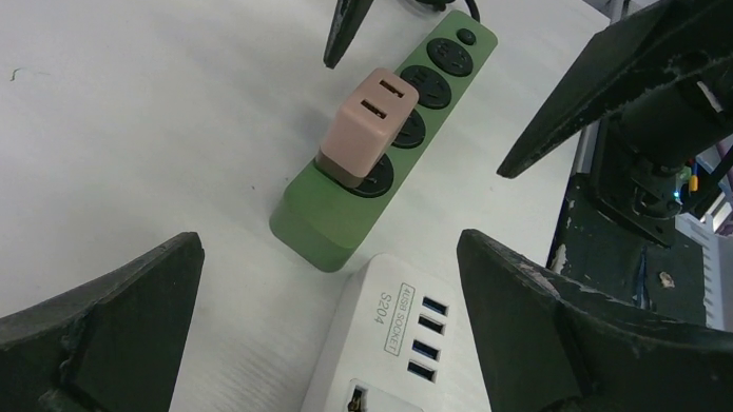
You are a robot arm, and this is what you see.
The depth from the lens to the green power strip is 8.6 inches.
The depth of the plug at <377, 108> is 7.9 inches.
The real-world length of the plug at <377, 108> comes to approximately 2.2 inches.
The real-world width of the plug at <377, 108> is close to 1.0 inches.
